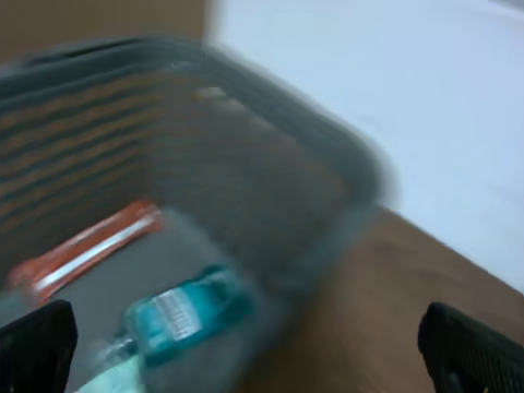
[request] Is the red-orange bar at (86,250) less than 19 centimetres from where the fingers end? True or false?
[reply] False
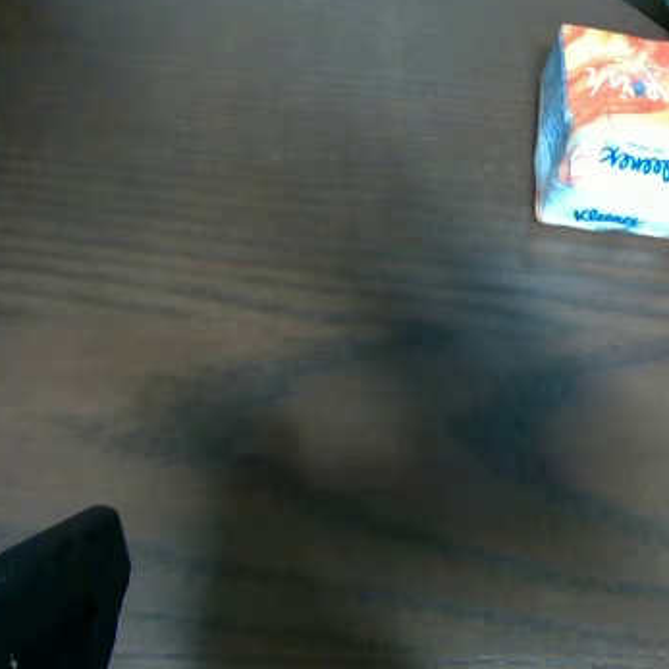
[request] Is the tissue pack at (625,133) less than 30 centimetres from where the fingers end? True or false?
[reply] True
